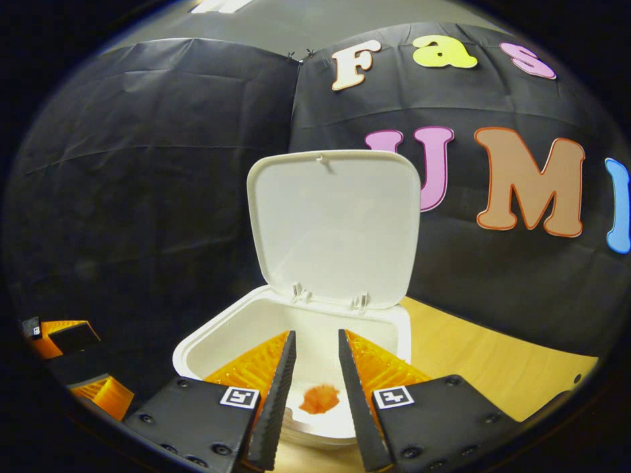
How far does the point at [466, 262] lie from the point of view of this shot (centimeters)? 57
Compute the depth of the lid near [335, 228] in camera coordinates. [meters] 0.23
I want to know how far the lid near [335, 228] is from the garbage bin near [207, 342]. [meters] 0.21
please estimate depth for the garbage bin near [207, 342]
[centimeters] 20
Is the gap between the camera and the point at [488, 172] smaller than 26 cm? no
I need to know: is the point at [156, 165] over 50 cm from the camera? yes
